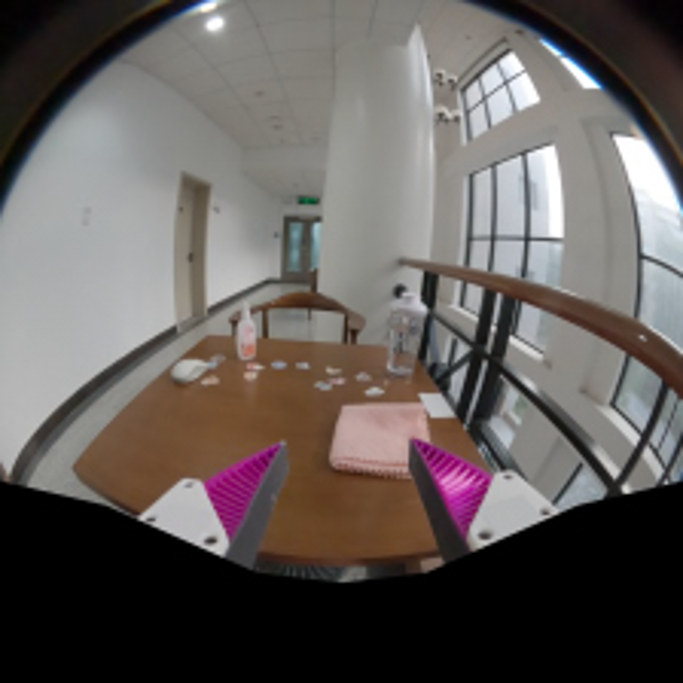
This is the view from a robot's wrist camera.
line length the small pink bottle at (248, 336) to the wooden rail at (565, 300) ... 0.73 metres
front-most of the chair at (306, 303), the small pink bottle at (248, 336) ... the small pink bottle
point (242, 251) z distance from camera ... 5.14 metres
